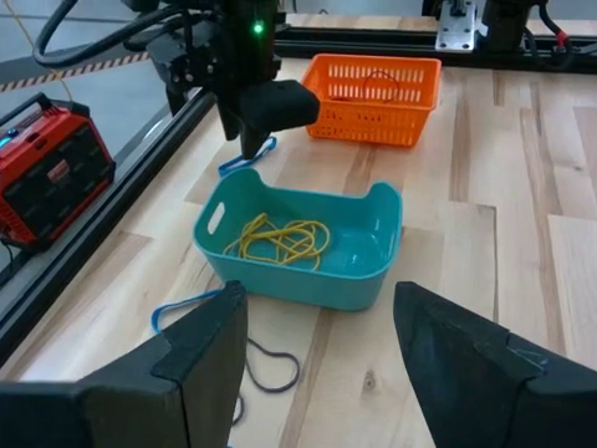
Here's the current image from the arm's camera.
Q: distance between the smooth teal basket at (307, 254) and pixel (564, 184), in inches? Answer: approx 10.4 in
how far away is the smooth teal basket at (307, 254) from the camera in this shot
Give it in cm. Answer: 35.4 cm from the camera.
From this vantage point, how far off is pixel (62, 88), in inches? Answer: Maybe 98.7 in.
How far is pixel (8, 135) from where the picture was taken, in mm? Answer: 1410 mm or so.
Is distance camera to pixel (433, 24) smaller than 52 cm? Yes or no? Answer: No
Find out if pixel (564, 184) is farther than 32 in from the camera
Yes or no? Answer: No
